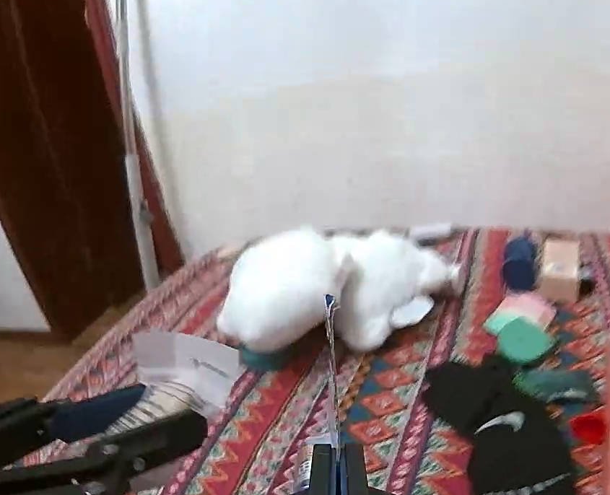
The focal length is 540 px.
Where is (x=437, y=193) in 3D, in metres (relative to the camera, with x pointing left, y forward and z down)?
(-0.233, 0.887, -0.102)

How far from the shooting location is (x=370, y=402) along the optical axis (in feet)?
1.559

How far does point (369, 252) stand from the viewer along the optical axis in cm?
53.5

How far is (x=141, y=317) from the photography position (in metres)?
0.778

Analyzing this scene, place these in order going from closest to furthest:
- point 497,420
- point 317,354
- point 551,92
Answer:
point 497,420 < point 317,354 < point 551,92

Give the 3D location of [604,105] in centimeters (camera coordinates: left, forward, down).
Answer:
(-47.6, 70.8, -26.0)

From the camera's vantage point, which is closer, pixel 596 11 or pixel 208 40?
pixel 596 11

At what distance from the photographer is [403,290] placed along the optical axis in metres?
0.530

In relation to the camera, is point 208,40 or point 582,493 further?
point 208,40

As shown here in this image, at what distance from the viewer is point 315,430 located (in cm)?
45.7

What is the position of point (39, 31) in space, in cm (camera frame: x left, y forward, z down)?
(95.6, 153.6, -83.4)

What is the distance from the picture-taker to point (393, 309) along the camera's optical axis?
0.529 metres

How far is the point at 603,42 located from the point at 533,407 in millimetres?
625

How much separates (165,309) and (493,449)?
1.861ft

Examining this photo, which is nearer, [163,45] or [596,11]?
[596,11]

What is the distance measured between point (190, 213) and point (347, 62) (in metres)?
0.480

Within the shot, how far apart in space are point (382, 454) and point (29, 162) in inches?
69.80

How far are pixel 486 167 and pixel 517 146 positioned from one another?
2.69 inches

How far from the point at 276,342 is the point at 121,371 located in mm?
273

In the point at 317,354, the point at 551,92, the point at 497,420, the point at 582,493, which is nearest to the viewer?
the point at 582,493

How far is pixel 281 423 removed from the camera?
18.79 inches

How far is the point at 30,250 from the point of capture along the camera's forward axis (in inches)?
69.04

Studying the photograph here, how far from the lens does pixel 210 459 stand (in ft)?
1.467
